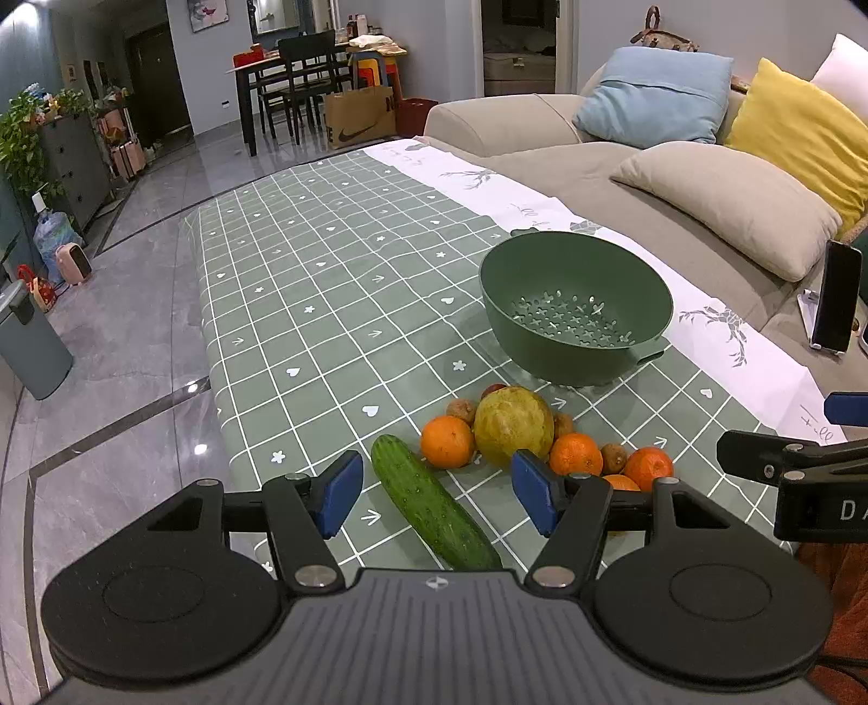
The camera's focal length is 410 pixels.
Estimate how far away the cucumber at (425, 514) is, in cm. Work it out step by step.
Actual size ≈ 3.5 cm
Opposite edges: (412, 526), (449, 494)
Size in the image = √((449 − 412)² + (526 − 494)²) = 49 px
Distance from the camera = focal length × actual size / size in the image = 410 × 3.5 / 49 = 29.3 cm
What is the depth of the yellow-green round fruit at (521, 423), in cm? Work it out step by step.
Actual size ≈ 6.3 cm
Opposite edges: (474, 438), (552, 414)
Size in the image = √((552 − 474)² + (438 − 414)²) = 82 px
Distance from the camera = focal length × actual size / size in the image = 410 × 6.3 / 82 = 31.5 cm
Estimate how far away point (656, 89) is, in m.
0.83
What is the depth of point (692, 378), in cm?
37.6
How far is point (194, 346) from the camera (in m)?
1.09
